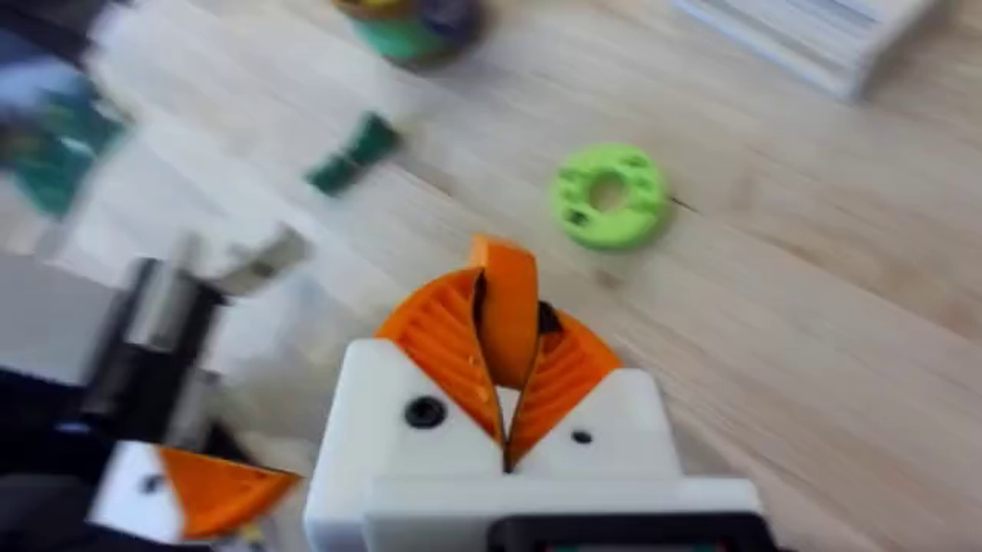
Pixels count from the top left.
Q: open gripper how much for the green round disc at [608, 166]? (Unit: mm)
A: 91
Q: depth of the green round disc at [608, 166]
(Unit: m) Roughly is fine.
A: 0.45
